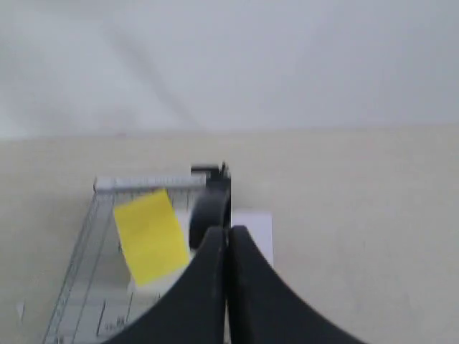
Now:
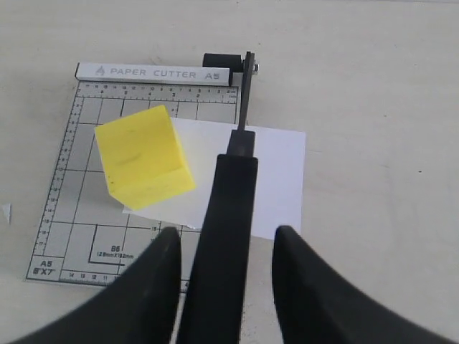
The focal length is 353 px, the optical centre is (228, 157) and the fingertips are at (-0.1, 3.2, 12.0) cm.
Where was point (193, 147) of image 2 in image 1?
[186, 231]
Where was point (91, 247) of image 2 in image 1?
[99, 323]
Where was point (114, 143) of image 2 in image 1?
[128, 219]
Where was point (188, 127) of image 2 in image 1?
[181, 217]
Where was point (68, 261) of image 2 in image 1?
[78, 337]
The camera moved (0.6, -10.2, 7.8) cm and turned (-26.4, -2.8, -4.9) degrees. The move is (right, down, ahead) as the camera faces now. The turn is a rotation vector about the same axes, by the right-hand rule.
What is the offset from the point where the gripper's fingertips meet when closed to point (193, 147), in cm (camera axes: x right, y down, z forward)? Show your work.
In image 1: (186, 231)
Lens distortion: small
Without the rotation = (186, 231) rotated by (26.4, 2.8, 4.9) degrees = (204, 62)
Parallax in y = 62 - 147 = -85 px
Pixels from centre = 62 - 157 = -95 px
Depth = (focal length · move down - pixels from centre · move ahead) / parallax = (353 · (-10.2) - (-95) · 7.8) / (-85) = (-3600.6 - (-741)) / (-85) = -2859.6 / (-85) = 33.6 cm
Right of the camera = (x - centre x) · depth / focal length = (193 - 228) · 33.6 / 353 = -3.3 cm
Down from the camera = (y - centre y) · depth / focal length = (147 - 157) · 33.6 / 353 = -1.0 cm
Offset = (right, down, depth) - fingertips = (-3.3, -1.0, 33.6) - (-0.1, 3.2, 12.0) = (-3.2, -4.2, 21.6) cm
If I closed now, would that point be between the fingertips? no
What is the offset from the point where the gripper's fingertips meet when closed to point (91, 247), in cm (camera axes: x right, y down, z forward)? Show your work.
In image 1: (99, 323)
Lens distortion: small
Without the rotation = (99, 323) rotated by (26.4, 2.8, 4.9) degrees = (123, 139)
Parallax in y = 139 - 247 = -108 px
Pixels from centre = 139 - 157 = -18 px
Depth = (focal length · move down - pixels from centre · move ahead) / parallax = (353 · (-10.2) - (-18) · 7.8) / (-108) = (-3600.6 - (-140.4)) / (-108) = -3460.2 / (-108) = 32.0 cm
Right of the camera = (x - centre x) · depth / focal length = (91 - 228) · 32.0 / 353 = -12.4 cm
Down from the camera = (y - centre y) · depth / focal length = (247 - 157) · 32.0 / 353 = 8.2 cm
Offset = (right, down, depth) - fingertips = (-12.4, 8.2, 32.0) - (-0.1, 3.2, 12.0) = (-12.3, 5.0, 20.0) cm
If I closed now, would that point be between the fingertips? no
